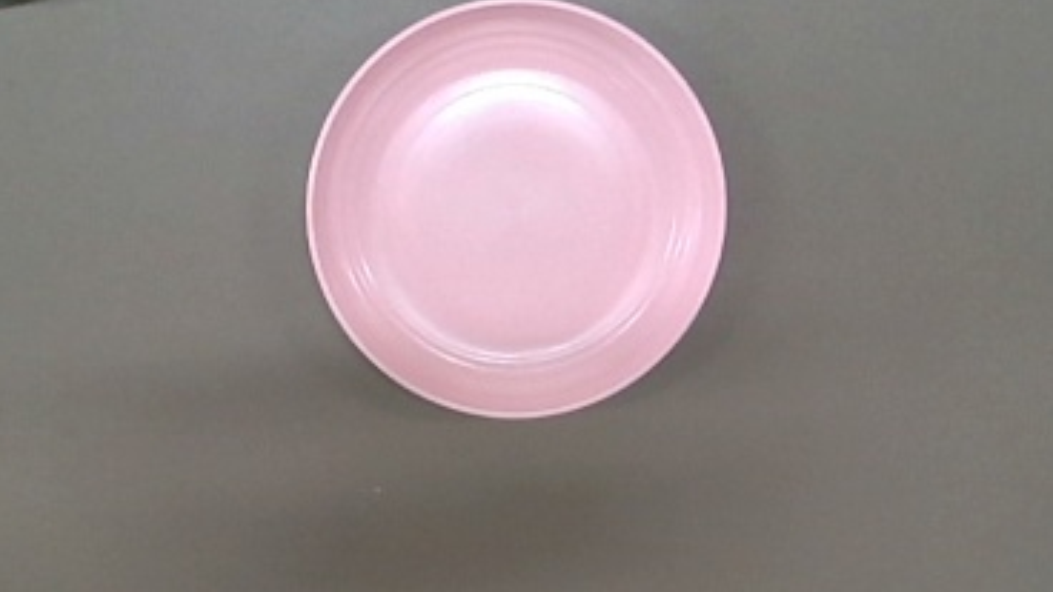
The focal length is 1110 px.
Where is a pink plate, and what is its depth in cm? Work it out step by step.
Position in the image: (516, 204)
Edge pixels: (307, 208), (725, 208)
Apparent size = 725 − 307 = 418 px
True size ≈ 19.7 cm
Depth = focal length × true size ÷ apparent size = 1110 × 19.7 ÷ 418 = 52.3 cm
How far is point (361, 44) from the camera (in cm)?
52.8
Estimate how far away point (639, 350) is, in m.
0.539
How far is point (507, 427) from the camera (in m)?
0.568
